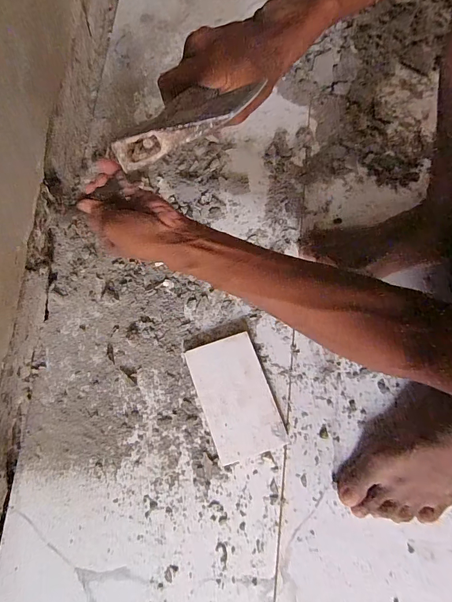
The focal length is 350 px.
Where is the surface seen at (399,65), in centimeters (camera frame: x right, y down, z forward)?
(25.7, -37.1, 57.4)

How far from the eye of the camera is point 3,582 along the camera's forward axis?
1.288ft

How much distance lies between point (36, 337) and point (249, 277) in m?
0.296

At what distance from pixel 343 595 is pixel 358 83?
2.232 ft

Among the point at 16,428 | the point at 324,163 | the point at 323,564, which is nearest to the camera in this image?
the point at 16,428

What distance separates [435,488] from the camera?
0.476m

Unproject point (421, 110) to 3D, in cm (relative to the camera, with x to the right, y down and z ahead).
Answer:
(28.1, -29.3, 56.9)

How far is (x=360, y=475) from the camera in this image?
47.3cm

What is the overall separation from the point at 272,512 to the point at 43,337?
0.360m

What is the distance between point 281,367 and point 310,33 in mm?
367

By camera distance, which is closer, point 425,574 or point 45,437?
point 45,437

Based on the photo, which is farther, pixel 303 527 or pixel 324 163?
pixel 324 163

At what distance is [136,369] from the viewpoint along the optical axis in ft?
1.489

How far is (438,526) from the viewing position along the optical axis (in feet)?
1.642

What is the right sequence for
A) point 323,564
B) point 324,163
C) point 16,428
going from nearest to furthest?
1. point 16,428
2. point 323,564
3. point 324,163

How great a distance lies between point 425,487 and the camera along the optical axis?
0.474 meters

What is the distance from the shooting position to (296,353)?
497 millimetres

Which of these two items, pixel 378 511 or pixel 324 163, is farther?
pixel 324 163

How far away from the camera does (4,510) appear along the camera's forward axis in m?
0.398

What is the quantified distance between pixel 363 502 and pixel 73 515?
0.345 meters

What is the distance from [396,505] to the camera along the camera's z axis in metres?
0.480

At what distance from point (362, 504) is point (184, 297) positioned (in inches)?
12.52

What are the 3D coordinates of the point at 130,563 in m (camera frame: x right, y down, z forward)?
(-0.121, 0.308, 0.428)
